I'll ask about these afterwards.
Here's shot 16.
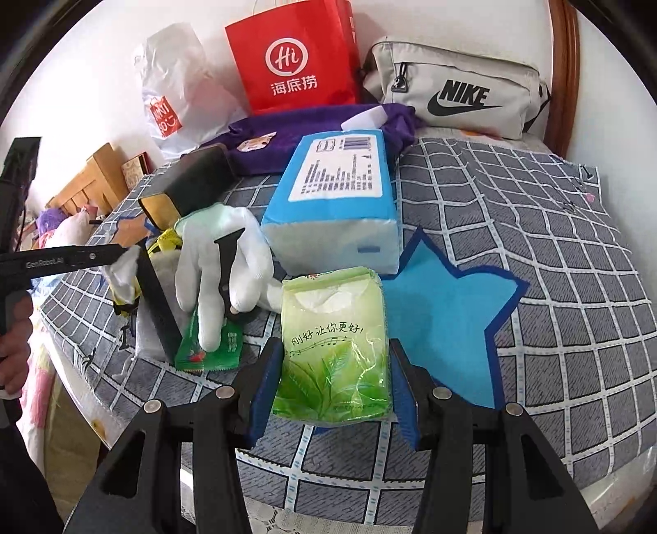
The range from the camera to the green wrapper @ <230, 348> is 0.16 m.
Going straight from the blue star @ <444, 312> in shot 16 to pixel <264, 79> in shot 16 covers 0.52 m.
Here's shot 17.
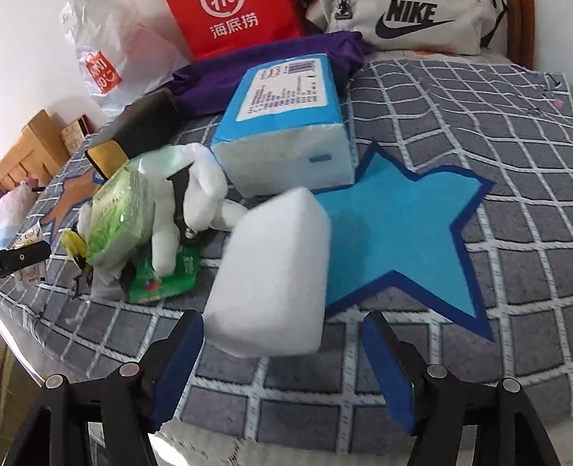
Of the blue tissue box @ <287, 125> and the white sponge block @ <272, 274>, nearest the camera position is the white sponge block.
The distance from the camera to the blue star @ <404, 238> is 0.15 m.
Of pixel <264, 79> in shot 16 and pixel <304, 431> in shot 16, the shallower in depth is pixel <304, 431> in shot 16.
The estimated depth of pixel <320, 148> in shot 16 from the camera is 0.21 m.
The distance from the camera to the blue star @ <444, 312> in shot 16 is 0.15 m.
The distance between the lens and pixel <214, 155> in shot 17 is 0.20 m.
